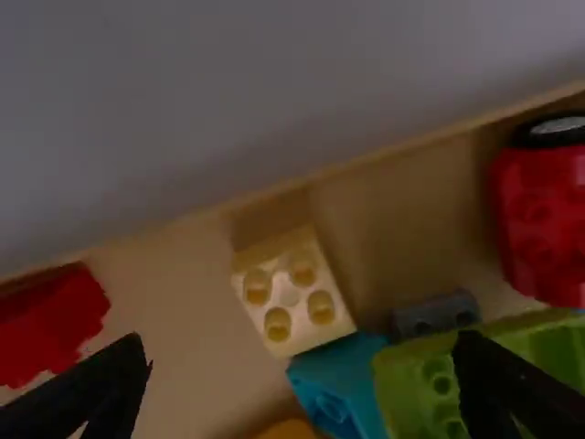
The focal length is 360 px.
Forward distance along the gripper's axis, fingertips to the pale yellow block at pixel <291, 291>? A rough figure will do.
Roughly 1 inch ahead of the tips.
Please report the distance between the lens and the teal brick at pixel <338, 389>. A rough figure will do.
The camera is 5 inches from the teal brick at pixel <338, 389>.
